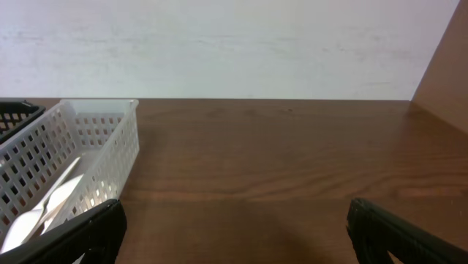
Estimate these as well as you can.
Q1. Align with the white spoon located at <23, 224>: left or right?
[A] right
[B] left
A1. B

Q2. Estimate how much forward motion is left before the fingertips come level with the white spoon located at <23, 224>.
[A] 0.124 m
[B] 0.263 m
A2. A

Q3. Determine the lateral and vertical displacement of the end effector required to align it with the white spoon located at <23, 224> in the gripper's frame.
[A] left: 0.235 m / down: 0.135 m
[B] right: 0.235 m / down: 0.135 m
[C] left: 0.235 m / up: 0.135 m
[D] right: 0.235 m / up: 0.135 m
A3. A

